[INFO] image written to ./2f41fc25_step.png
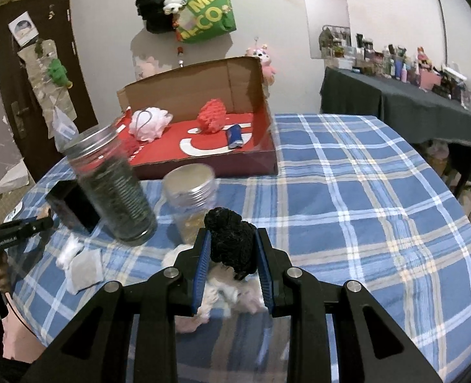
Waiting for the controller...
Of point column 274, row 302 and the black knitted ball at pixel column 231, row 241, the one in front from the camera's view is point column 274, row 302.
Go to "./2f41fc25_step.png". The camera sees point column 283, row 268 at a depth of 82mm.
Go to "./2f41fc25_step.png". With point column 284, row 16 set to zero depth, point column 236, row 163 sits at -574mm.
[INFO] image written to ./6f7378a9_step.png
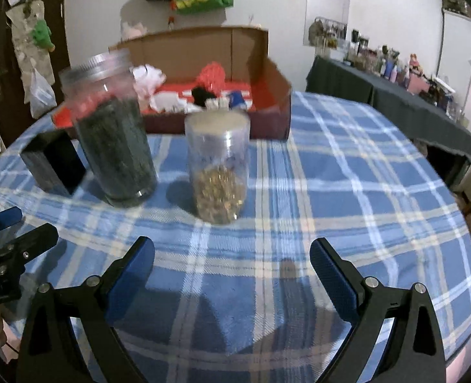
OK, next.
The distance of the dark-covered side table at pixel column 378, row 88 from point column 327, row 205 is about 672mm.
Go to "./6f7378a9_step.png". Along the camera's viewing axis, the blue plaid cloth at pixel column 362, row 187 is 184mm out.
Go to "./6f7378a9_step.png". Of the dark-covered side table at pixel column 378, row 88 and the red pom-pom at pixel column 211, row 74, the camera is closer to the red pom-pom.
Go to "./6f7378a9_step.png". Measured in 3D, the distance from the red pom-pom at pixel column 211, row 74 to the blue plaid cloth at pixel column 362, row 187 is 313mm.
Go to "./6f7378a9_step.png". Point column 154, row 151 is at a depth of 216mm.
